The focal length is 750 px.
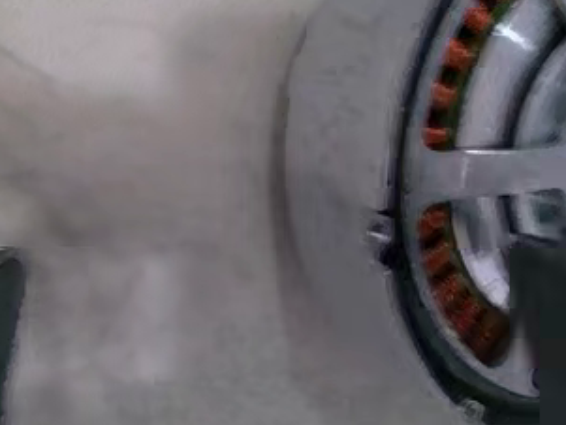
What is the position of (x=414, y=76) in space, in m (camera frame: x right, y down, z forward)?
(0.018, -0.019, 0.103)

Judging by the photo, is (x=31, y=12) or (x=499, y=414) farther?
(x=499, y=414)

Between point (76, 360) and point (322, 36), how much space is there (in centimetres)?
6.1

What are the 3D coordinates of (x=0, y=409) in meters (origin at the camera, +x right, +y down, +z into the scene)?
(-0.035, 0.024, 0.087)

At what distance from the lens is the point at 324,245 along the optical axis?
11.3cm

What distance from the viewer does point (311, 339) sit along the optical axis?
0.128 m

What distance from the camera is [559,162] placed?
114 mm

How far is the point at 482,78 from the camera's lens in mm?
110

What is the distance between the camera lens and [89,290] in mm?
108

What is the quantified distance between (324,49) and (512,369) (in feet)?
0.195

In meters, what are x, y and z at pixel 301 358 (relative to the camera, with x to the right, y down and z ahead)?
(0.003, 0.025, 0.128)

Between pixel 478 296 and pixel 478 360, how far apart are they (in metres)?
0.010

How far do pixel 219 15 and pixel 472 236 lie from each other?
0.051 metres

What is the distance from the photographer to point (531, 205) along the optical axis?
0.117 metres

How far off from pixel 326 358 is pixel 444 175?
41 mm

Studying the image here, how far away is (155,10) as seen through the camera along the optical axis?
4.13 inches

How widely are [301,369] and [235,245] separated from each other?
2.7 centimetres

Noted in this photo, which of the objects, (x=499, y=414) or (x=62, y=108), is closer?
(x=62, y=108)

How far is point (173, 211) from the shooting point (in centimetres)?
11.2

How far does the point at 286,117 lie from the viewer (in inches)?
4.61
